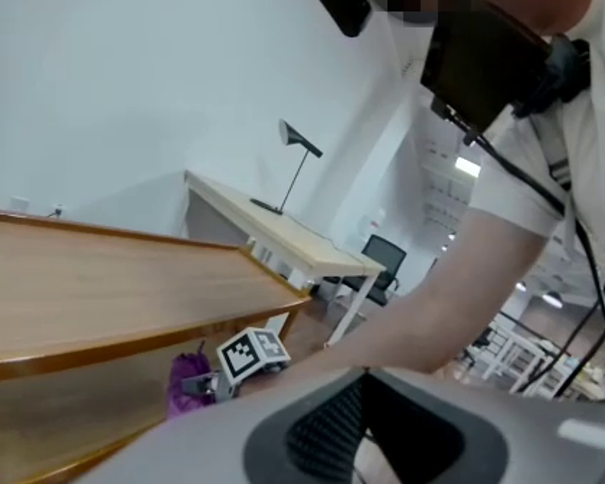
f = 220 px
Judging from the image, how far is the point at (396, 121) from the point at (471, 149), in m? 1.63 m.
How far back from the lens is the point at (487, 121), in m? 0.14 m.
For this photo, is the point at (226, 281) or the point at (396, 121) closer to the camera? The point at (226, 281).
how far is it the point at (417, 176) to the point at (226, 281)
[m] 4.21 m.
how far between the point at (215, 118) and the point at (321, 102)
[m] 0.82 m.
